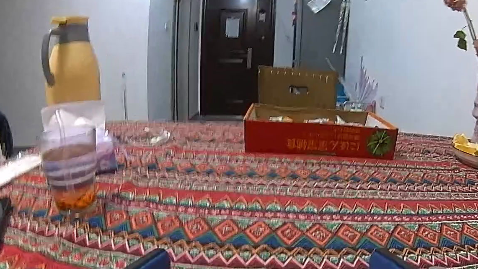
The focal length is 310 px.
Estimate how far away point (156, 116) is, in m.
3.156
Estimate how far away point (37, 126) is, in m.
2.840
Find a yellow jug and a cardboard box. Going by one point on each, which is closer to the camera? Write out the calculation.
Yellow jug: at (71, 66), depth ≈ 54.5 cm
Cardboard box: at (374, 139), depth ≈ 63.9 cm
Depths: 54.5 < 63.9
Closer: yellow jug
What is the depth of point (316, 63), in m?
3.185
